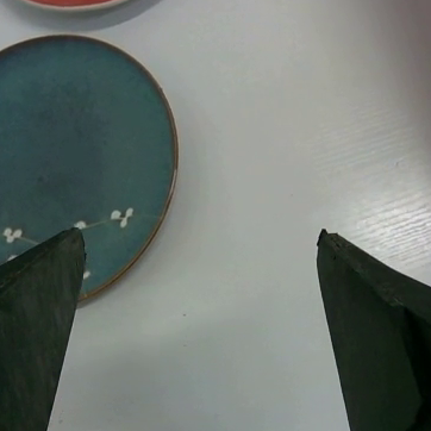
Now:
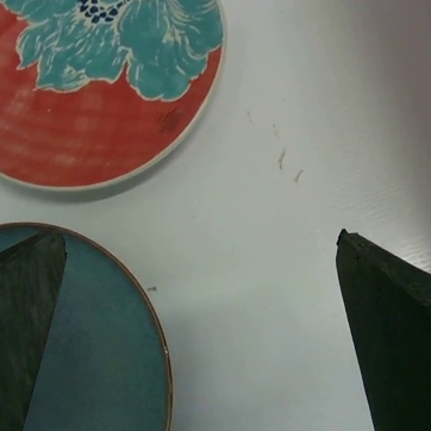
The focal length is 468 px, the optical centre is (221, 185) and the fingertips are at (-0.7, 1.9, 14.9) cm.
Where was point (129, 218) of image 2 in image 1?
[137, 31]
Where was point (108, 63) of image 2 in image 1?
out of view
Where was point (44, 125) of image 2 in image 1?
out of view
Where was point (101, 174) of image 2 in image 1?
out of view
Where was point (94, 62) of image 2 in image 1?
out of view
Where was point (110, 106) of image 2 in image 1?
out of view
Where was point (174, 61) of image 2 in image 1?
out of view
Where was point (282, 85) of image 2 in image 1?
out of view
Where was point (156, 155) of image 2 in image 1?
out of view
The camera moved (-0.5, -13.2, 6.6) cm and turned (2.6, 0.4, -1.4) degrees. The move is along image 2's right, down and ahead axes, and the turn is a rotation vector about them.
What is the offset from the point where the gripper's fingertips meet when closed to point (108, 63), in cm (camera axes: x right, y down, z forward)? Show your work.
Match in image 1: out of view, so can't triangulate
Depth by eye ≈ 35.7 cm
Right of the camera = (x − centre x) × depth / focal length = (108 − 221) × 35.7 / 468 = -8.6 cm
Down from the camera = (y − centre y) × depth / focal length = (63 − 185) × 35.7 / 468 = -9.3 cm
From the fingertips = (right, down, depth) − fingertips = (-8.6, -9.3, 35.7) − (-0.7, 1.9, 14.9) = (-7.9, -11.2, 20.8) cm
Would closing now pinch that exact spot? no
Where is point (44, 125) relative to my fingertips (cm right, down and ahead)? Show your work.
Match in image 1: out of view, so can't triangulate
Depth by eye ≈ 35.0 cm
Right of the camera = (x − centre x) × depth / focal length = (44 − 221) × 35.0 / 468 = -13.2 cm
Down from the camera = (y − centre y) × depth / focal length = (125 − 185) × 35.0 / 468 = -4.5 cm
From the fingertips = (right, down, depth) − fingertips = (-13.2, -4.5, 35.0) − (-0.7, 1.9, 14.9) = (-12.5, -6.4, 20.1) cm
Would closing now pinch that exact spot? no
